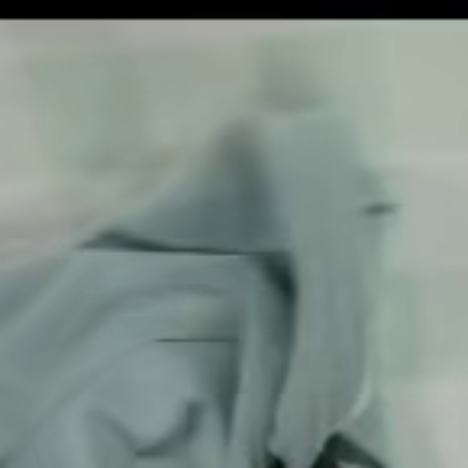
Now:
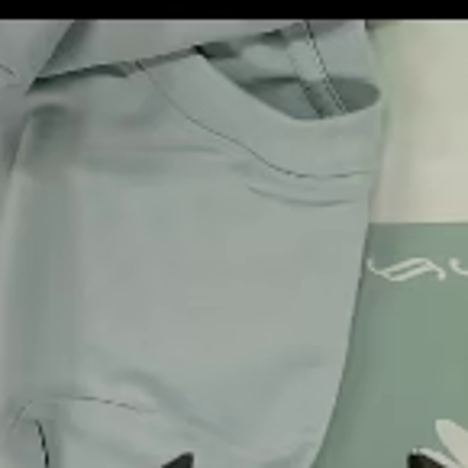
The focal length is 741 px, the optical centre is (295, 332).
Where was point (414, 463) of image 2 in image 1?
on the gripper
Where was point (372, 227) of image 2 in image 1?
out of view
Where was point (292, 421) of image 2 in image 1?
out of view
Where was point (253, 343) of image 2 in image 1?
out of view
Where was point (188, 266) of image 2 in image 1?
out of view
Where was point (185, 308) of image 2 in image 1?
out of view
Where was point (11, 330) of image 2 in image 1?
out of view
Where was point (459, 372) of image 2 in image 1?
out of view
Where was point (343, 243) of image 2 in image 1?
out of view
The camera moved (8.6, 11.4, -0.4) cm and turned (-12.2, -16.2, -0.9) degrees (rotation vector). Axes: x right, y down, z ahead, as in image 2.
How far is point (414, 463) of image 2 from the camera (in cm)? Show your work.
Match in image 1: it moves with the camera, so can't triangulate
Estimated depth ≈ 19.1 cm
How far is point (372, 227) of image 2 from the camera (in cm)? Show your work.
Match in image 1: out of view, so can't triangulate
Estimated depth ≈ 29.9 cm
